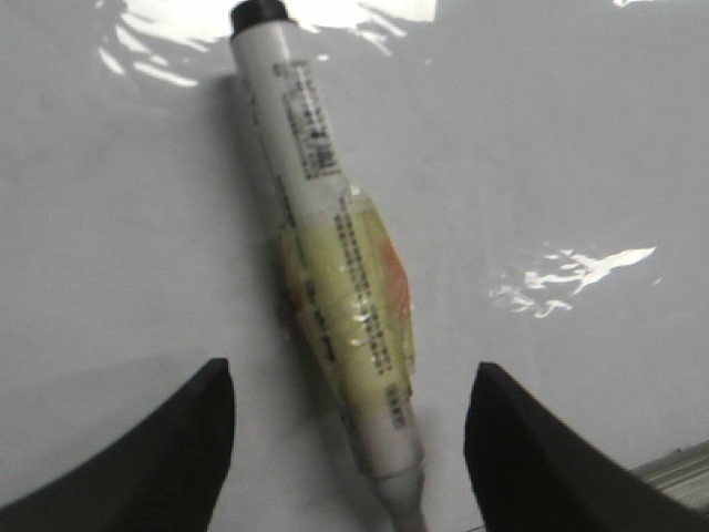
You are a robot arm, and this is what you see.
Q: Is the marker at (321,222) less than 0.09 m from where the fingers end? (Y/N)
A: Y
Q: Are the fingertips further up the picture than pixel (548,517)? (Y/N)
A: Y
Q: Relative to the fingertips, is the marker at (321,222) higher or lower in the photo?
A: higher
